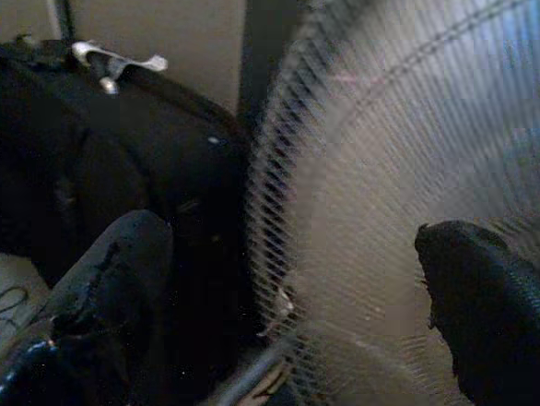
- how far apart the white tag at (121, 58) and the big fan at (415, 157)
(in centimetres) Roughly is fine. Just the number.
= 57
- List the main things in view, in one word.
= Fan, suitcase
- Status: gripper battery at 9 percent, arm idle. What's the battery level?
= The gripper battery is at 9 percent.
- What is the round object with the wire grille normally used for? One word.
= Cooling
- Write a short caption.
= A large round metal grille stands beside a black bag in a dim room.
